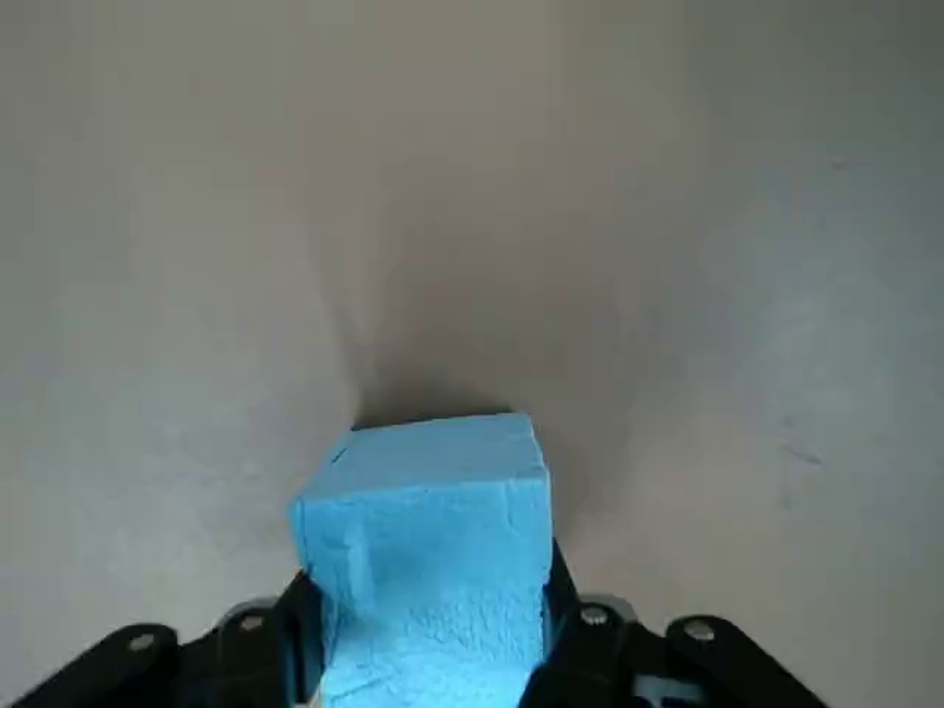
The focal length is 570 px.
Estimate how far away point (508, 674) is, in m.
0.126
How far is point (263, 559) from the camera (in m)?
0.192
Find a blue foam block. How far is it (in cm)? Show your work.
Pixel: (421, 522)
Edge pixels: (301, 561), (550, 561)
Apparent size = 550 - 301 = 249 px
True size ≈ 5.4 cm
Distance from the camera = focal length · true size / apparent size = 570 · 5.4 / 249 = 12.4 cm
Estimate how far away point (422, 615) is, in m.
0.124
